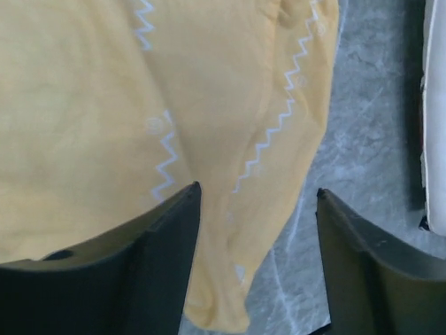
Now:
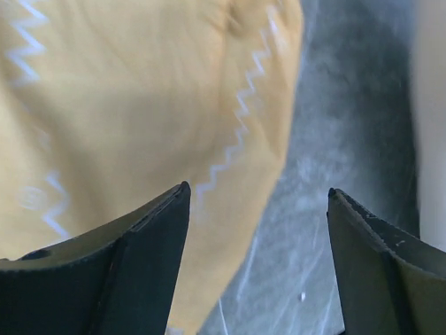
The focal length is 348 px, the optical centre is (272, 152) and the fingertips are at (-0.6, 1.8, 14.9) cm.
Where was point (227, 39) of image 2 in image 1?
[278, 28]
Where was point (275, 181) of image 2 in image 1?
[317, 149]
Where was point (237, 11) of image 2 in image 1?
[287, 4]
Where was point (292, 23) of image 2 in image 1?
[331, 12]
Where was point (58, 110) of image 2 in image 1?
[164, 72]
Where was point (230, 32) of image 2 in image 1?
[280, 23]
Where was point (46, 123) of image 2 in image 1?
[157, 81]
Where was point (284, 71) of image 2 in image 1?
[324, 51]
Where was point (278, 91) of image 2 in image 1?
[319, 68]
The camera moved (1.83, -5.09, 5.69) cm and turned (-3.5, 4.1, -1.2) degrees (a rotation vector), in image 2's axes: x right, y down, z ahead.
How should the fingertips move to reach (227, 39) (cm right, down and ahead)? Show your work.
In image 1: (278, 28)
Lens distortion: small
Corrected for the turn = (278, 28) rotated by (3.5, -4.1, 1.2) degrees = (256, 3)
Parallax in y = 3 − 39 = -36 px
Pixels from centre = 3 − 152 = -149 px
Depth = (focal length × move down − pixels from centre × move ahead) ÷ parallax = (348 × (-5.09) − (-149) × 5.69) ÷ (-36) = (-1771.32 − (-847.81)) ÷ (-36) = -923.51 ÷ (-36) = 25.7 cm
Right of the camera = (x − centre x) × depth ÷ focal length = (227 − 272) × 25.7 ÷ 348 = -3.3 cm
Down from the camera = (y − centre y) × depth ÷ focal length = (39 − 152) × 25.7 ÷ 348 = -8.3 cm
From the fingertips = (right, down, depth) − fingertips = (-3.3, -8.3, 25.7) − (-0.6, 1.8, 14.9) = (-2.7, -10.1, 10.8) cm
Between the fingers? no
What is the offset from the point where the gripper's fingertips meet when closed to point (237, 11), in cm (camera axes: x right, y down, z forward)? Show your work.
In image 1: (287, 4)
Lens distortion: small
Corrected for the turn = (287, 4) rotated by (3.5, -4.1, 1.2) degrees = (266, -22)
Parallax in y = -22 − 11 = -33 px
Pixels from centre = -22 − 152 = -174 px
Depth = (focal length × move down − pixels from centre × move ahead) ÷ parallax = (348 × (-5.09) − (-174) × 5.69) ÷ (-33) = (-1771.32 − (-990.06)) ÷ (-33) = -781.26 ÷ (-33) = 23.7 cm
Right of the camera = (x − centre x) × depth ÷ focal length = (237 − 272) × 23.7 ÷ 348 = -2.4 cm
Down from the camera = (y − centre y) × depth ÷ focal length = (11 − 152) × 23.7 ÷ 348 = -9.6 cm
From the fingertips = (right, down, depth) − fingertips = (-2.4, -9.6, 23.7) − (-0.6, 1.8, 14.9) = (-1.8, -11.4, 8.8) cm
Between the fingers? no
